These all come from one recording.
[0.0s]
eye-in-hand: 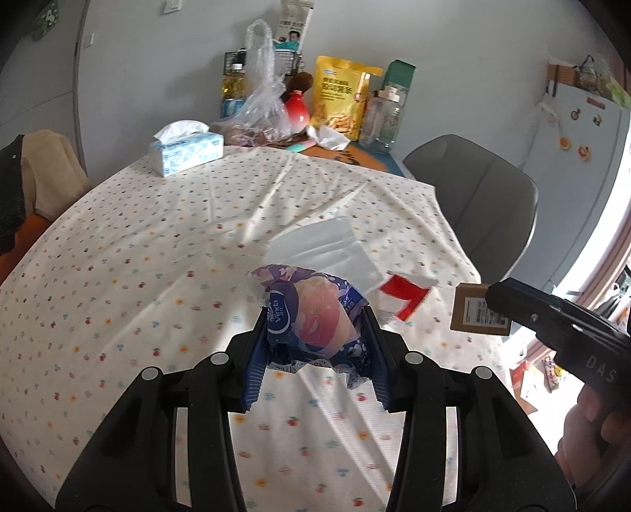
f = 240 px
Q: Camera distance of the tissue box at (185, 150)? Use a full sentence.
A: The camera is separated from the tissue box at (185, 150) by 38.0 cm.
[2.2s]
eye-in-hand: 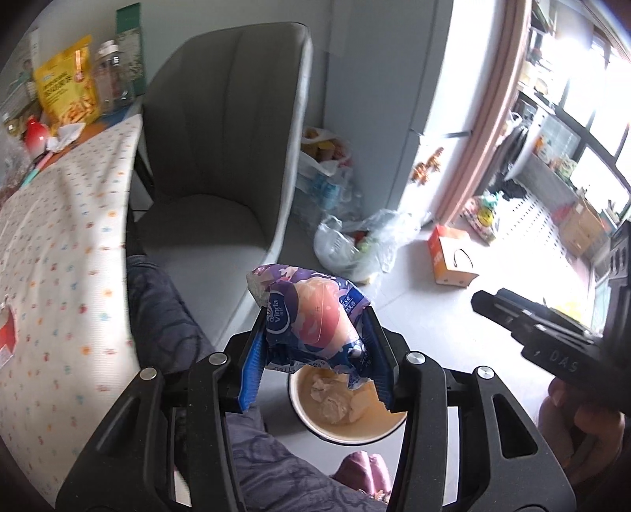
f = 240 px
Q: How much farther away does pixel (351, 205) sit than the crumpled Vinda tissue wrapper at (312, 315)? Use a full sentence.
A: Subtracting the depth of the crumpled Vinda tissue wrapper at (312, 315) from that of pixel (351, 205) gives 90.4 cm.
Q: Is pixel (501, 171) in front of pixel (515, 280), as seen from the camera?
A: No
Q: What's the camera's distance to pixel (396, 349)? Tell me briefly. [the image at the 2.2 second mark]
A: The camera is separated from pixel (396, 349) by 8.1 cm.
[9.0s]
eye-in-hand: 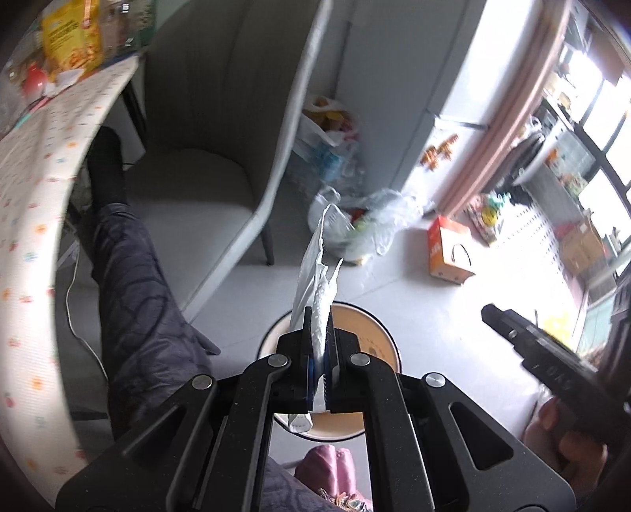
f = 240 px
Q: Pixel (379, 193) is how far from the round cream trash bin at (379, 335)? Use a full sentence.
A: The Euclidean distance from the round cream trash bin at (379, 335) to pixel (379, 193) measures 54.3 cm.
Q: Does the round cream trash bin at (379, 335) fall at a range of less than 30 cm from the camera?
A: No
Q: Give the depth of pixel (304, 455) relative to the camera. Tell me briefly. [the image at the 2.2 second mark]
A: Pixel (304, 455) is at a depth of 57.9 cm.
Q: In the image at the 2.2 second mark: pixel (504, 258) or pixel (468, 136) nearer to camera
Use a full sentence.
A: Comparing how far pixel (504, 258) and pixel (468, 136) are from the camera, the nearer is pixel (468, 136).
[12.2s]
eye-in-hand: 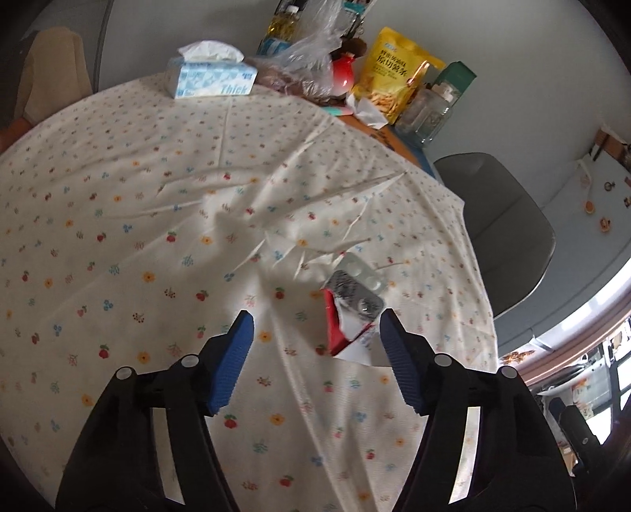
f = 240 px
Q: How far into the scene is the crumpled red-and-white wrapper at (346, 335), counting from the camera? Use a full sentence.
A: The crumpled red-and-white wrapper at (346, 335) lies at roughly 14.9 cm from the camera.
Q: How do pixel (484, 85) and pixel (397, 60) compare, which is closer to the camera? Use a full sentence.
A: Of pixel (484, 85) and pixel (397, 60), nearest the camera position is pixel (397, 60).
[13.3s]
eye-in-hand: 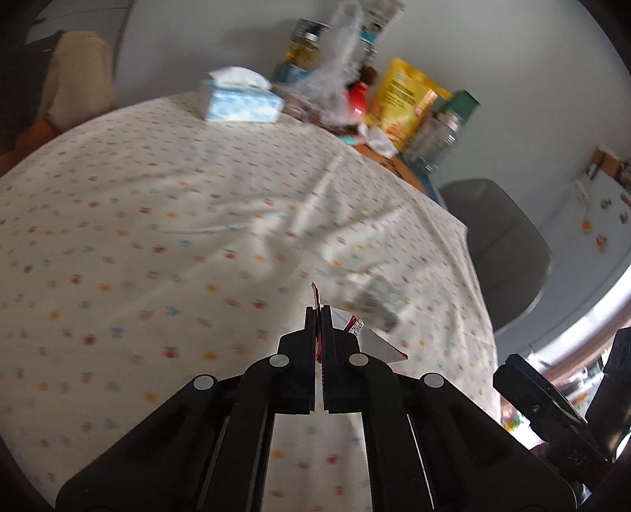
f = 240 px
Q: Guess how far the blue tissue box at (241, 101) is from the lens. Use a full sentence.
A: The picture puts the blue tissue box at (241, 101) at a depth of 32.7 cm.
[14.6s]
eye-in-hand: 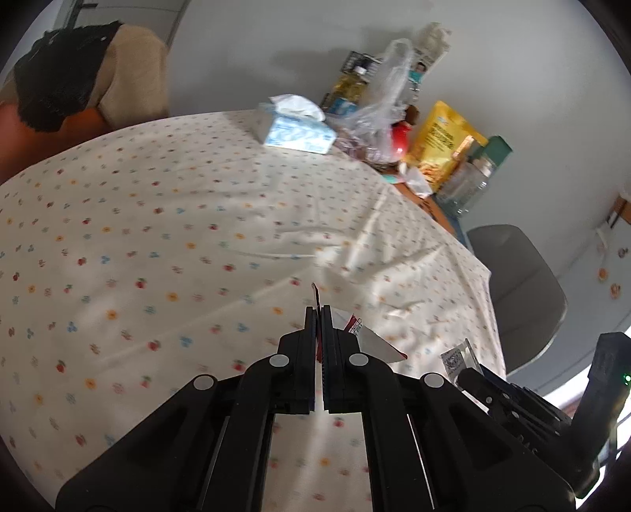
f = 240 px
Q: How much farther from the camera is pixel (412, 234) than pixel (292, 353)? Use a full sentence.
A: Pixel (412, 234) is more remote from the camera than pixel (292, 353) by 32.3 cm.
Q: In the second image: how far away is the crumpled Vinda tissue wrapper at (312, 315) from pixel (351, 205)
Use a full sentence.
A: The real-world distance between pixel (351, 205) and the crumpled Vinda tissue wrapper at (312, 315) is approximately 94.3 cm.
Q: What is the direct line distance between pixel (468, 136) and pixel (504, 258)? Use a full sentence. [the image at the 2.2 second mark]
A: Taking depth into account, pixel (468, 136) and pixel (504, 258) are 80.2 cm apart.
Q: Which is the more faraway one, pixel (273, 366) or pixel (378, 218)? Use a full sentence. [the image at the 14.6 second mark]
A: Checking pixel (273, 366) against pixel (378, 218), the farther from the camera turns out to be pixel (378, 218).
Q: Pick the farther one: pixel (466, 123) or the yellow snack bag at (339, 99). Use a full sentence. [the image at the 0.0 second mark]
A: From the camera's viewpoint, the farther of pixel (466, 123) and the yellow snack bag at (339, 99) is pixel (466, 123).
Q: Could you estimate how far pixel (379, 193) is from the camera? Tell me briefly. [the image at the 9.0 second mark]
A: Pixel (379, 193) sits 80.4 cm from the camera.
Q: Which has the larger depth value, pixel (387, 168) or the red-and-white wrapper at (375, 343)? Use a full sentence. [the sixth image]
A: Of pixel (387, 168) and the red-and-white wrapper at (375, 343), the camera is farther from pixel (387, 168).
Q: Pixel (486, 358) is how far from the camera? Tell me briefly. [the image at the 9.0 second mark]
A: The depth at pixel (486, 358) is 82.0 cm.
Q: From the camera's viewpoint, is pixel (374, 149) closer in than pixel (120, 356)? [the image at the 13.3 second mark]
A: No
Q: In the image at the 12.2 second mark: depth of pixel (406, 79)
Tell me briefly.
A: The picture puts pixel (406, 79) at a depth of 52.5 cm.
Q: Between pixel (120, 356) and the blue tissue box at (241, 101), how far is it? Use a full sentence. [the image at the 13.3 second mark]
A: A straight line from the blue tissue box at (241, 101) to pixel (120, 356) would be 38.3 cm long.
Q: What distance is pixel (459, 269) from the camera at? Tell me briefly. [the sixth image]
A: Pixel (459, 269) has a depth from the camera of 41.2 cm.
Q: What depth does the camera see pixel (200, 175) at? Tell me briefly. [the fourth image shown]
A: Measured from the camera, pixel (200, 175) is 19.2 cm away.
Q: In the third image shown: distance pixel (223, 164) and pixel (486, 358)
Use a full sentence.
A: The real-world distance between pixel (223, 164) and pixel (486, 358) is approximately 125.0 cm.
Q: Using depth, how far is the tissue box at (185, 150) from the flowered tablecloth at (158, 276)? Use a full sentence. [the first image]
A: As the crow flies, the tissue box at (185, 150) to the flowered tablecloth at (158, 276) is 28.6 cm.
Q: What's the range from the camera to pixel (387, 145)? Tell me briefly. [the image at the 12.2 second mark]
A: The z-distance from the camera to pixel (387, 145) is 50.3 cm.
